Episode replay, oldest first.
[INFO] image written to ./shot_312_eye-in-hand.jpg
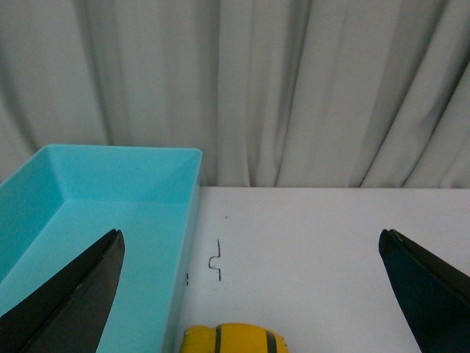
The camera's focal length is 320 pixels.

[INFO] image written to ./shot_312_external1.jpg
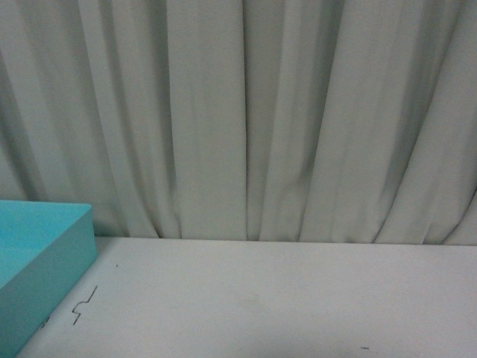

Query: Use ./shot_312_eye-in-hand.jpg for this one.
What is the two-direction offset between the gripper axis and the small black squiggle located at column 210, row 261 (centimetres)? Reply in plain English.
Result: Correction is 2.0 cm to the left and 25.9 cm down.
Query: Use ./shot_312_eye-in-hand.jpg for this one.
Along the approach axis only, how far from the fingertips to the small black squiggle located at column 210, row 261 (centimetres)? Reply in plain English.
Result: It's 23.1 cm.
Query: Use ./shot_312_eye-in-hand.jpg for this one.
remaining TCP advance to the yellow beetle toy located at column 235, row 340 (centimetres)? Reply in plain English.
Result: 10.1 cm or so.
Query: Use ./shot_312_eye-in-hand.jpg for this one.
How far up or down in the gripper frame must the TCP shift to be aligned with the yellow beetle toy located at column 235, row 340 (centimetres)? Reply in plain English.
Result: I'd say 22.6 cm down.
